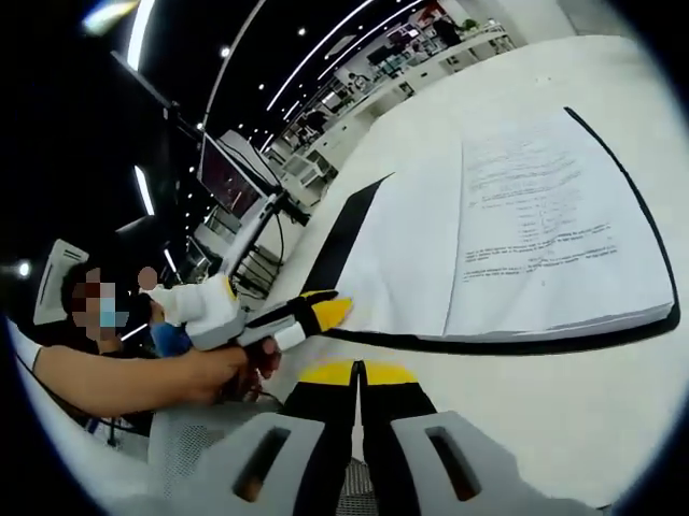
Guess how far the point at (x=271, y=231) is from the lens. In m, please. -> The point at (x=271, y=231) lies at roughly 2.054 m from the camera.
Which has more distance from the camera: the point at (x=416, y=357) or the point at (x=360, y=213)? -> When the point at (x=360, y=213) and the point at (x=416, y=357) are compared by camera distance, the farther is the point at (x=360, y=213).
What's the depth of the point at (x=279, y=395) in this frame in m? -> The camera is separated from the point at (x=279, y=395) by 0.269 m.
